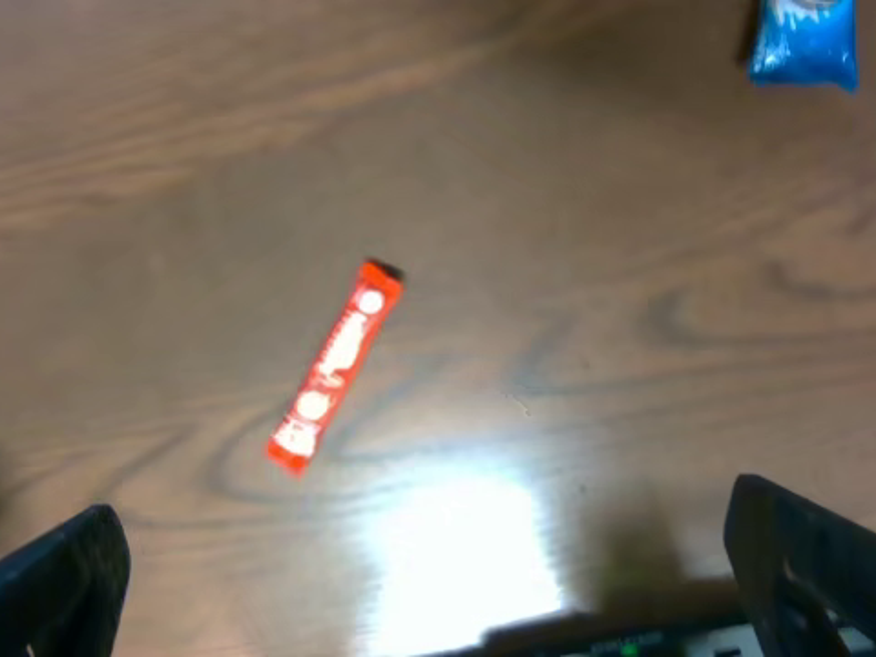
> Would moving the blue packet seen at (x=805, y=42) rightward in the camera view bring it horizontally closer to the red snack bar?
No
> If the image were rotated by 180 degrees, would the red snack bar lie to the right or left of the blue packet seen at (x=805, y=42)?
Right
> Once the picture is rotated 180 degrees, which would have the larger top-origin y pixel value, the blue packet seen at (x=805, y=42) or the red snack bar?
The blue packet
